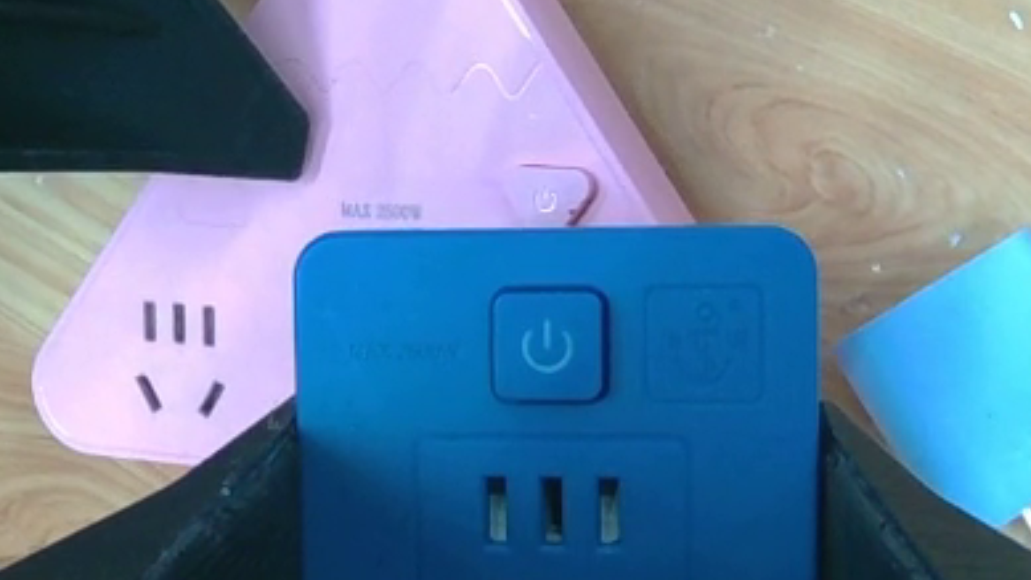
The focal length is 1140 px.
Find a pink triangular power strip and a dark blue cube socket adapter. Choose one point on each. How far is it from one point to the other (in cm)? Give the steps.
Pink triangular power strip: pixel (412, 27), depth ≈ 20.3 cm
Dark blue cube socket adapter: pixel (557, 377), depth ≈ 12.3 cm
Difference across the image ≈ 6.3 cm
Depth difference = 20.3 - 12.3 = 8.0 cm
Total distance = √(difference across the image² + depth difference²) = √(6.3² + 8.0²) = 10.2 cm
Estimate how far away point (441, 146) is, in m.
0.203
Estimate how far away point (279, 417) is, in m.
0.138
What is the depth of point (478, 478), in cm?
12.4
